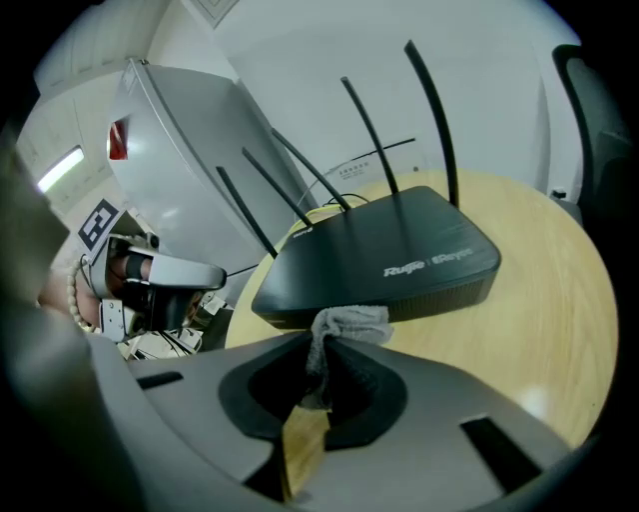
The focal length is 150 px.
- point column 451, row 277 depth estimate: 83 millimetres.
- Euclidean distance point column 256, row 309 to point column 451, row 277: 192 millimetres.
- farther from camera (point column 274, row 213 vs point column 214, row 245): Point column 274, row 213.
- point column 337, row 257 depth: 164 millimetres.
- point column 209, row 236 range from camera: 423 millimetres.
